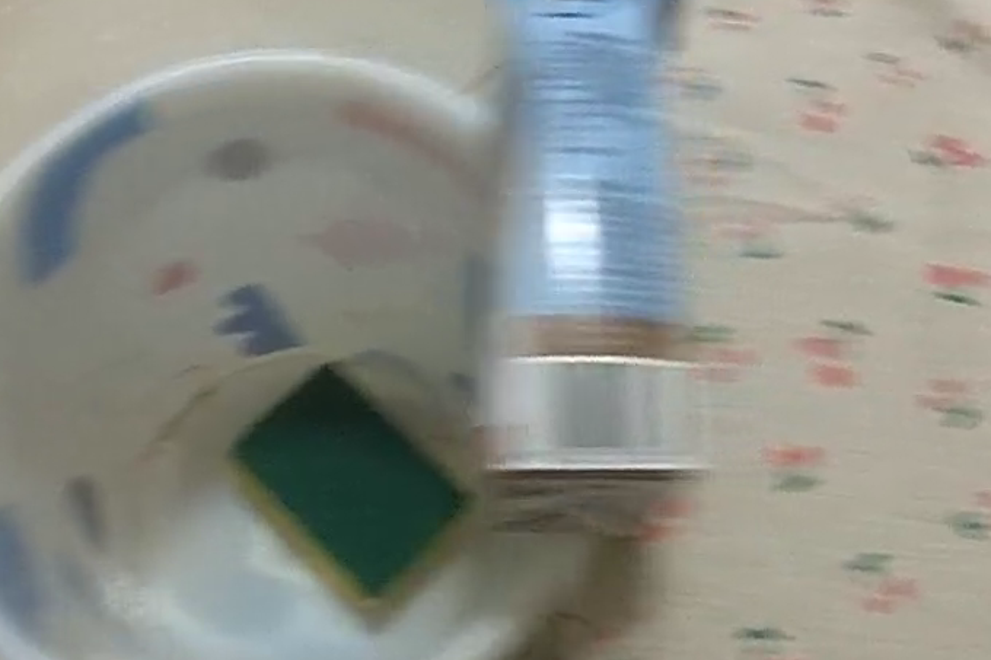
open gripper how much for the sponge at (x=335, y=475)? Around 6.4 cm, I'd say.
